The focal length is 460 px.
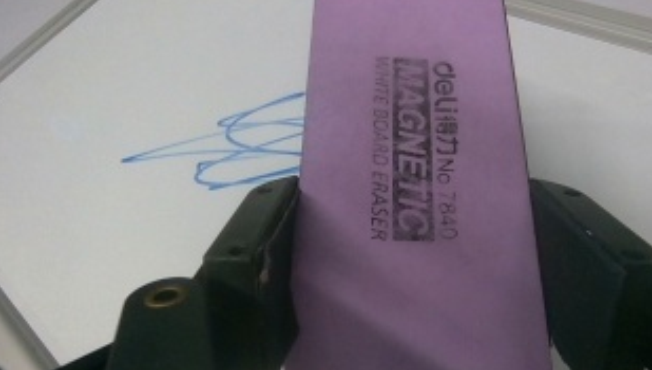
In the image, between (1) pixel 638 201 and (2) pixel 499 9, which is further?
(1) pixel 638 201

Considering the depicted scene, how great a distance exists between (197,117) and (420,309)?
0.180 m

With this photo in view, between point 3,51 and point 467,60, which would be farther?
point 3,51

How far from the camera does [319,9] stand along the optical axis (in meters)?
0.118

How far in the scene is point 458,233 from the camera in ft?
0.289

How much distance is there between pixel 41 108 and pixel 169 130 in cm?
9.9

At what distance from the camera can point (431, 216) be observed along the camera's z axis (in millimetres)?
90

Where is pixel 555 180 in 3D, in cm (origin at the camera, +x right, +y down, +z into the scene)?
(8.4, -0.2, 16.0)

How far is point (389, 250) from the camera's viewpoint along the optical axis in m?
0.089

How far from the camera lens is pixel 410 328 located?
0.084 metres

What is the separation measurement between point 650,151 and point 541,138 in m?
0.038

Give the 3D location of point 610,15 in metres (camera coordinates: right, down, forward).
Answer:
(0.123, -0.073, 0.187)

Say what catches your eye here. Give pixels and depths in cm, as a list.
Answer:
- purple eraser (410, 191): 9.2 cm

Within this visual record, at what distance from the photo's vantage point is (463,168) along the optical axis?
93mm

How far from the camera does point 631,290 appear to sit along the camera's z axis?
62 mm

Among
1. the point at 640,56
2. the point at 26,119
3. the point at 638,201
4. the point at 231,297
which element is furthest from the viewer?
the point at 26,119

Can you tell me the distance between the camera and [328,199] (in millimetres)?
94

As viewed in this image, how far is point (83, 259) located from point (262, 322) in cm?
16.9
